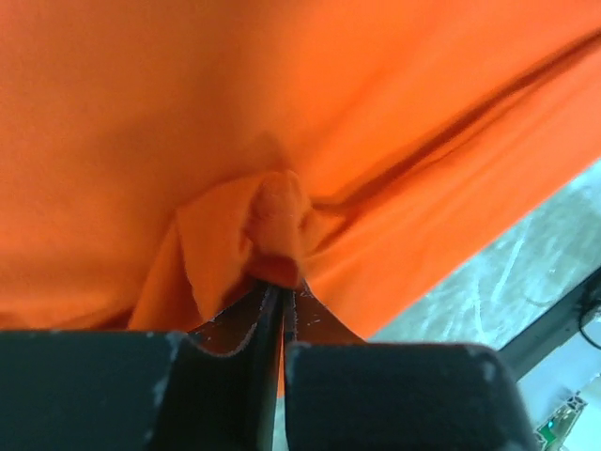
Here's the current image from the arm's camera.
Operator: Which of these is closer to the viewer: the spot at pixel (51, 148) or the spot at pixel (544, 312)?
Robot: The spot at pixel (51, 148)
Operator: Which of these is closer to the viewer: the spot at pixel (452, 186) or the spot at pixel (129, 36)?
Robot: The spot at pixel (129, 36)
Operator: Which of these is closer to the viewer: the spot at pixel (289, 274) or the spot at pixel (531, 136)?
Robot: The spot at pixel (289, 274)
